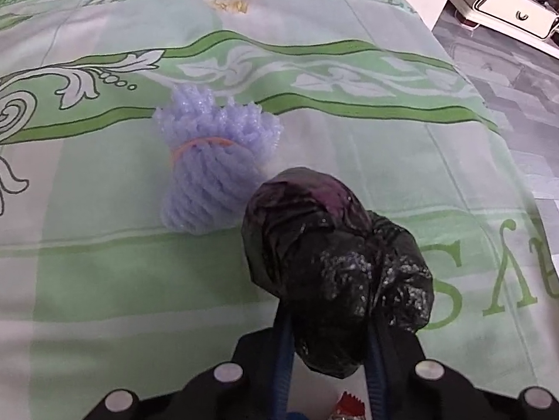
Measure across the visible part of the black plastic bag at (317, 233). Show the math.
Actual span ≈ 5.3 cm
Edge pixels: (280, 173), (370, 319)
Span in the image = √((370 - 280)² + (319 - 173)²) = 172 px
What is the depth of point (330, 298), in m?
0.097
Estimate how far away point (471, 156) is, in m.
0.259
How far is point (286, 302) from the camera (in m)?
0.102
